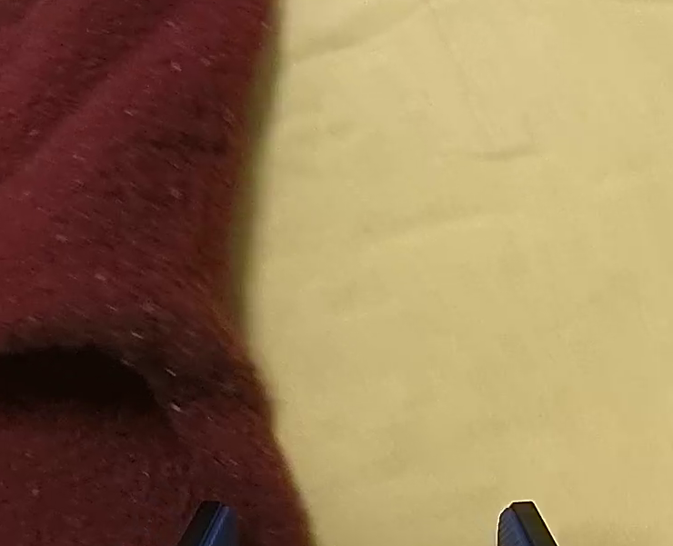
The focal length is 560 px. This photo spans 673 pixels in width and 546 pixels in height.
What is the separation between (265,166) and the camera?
17.1 cm

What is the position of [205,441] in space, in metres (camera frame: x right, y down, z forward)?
(-0.033, 0.040, 0.132)

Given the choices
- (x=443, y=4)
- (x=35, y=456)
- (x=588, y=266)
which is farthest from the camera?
(x=443, y=4)

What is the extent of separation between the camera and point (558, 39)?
0.193 metres

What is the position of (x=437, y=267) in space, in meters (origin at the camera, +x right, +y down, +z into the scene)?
(0.028, -0.002, 0.157)

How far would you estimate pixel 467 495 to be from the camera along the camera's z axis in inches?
5.21

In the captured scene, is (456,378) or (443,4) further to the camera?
(443,4)

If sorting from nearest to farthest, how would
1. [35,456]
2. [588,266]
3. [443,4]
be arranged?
1. [35,456]
2. [588,266]
3. [443,4]

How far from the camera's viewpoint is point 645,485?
5.13 inches

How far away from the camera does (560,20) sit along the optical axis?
19.7cm

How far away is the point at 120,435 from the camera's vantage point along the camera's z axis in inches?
5.27

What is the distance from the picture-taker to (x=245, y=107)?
0.181m

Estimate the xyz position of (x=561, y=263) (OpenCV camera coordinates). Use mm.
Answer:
(66, -4, 157)

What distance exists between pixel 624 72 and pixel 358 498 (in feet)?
0.590

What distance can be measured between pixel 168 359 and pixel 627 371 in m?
0.124

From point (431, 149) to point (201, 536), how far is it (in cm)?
12.9

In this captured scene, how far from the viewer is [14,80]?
16.8cm

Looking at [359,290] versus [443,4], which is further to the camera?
[443,4]

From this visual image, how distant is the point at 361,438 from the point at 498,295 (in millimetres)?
55

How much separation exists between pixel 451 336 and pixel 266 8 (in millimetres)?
128

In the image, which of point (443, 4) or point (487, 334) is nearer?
point (487, 334)

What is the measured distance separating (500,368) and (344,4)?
5.73 inches

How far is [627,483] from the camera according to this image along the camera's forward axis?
131 mm
